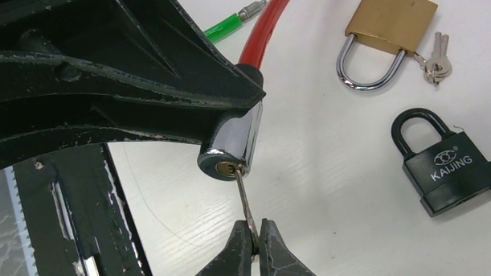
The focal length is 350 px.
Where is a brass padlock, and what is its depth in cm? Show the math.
Location: (391, 19)
Edges: (350, 22), (410, 55)
Apparent size = sqrt((410 - 350)**2 + (55 - 22)**2) = 68 px
True size ~ 6.4 cm
Depth = focal length * true size / apparent size = 350 * 6.4 / 68 = 32.9 cm
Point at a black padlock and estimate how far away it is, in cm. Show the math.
Location: (451, 172)
Edges: (427, 211), (472, 142)
Apparent size = sqrt((472 - 427)**2 + (211 - 142)**2) = 82 px
True size ~ 6.4 cm
Depth = focal length * true size / apparent size = 350 * 6.4 / 82 = 27.3 cm
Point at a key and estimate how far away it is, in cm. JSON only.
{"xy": [436, 67], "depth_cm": 30.4}
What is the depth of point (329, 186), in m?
0.310
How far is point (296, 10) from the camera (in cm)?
36.0
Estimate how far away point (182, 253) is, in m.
0.333
